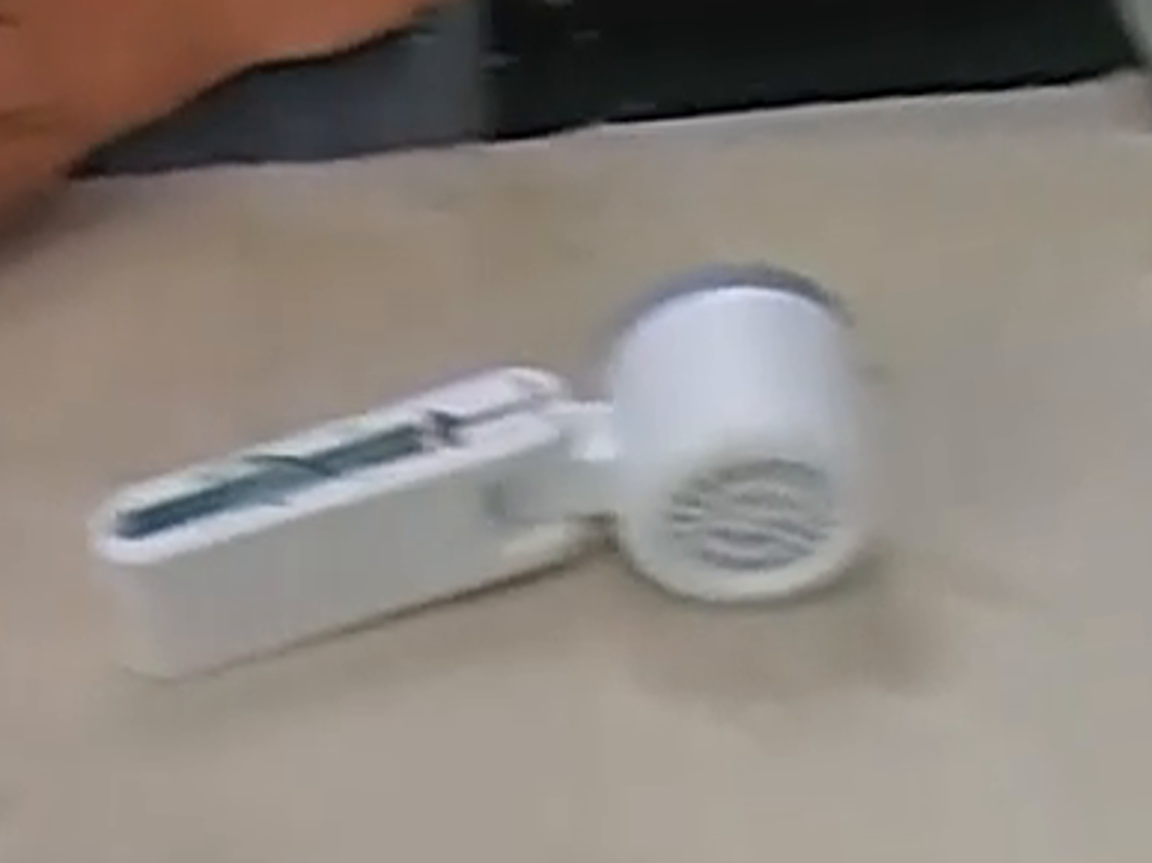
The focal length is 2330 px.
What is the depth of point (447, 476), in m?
0.481
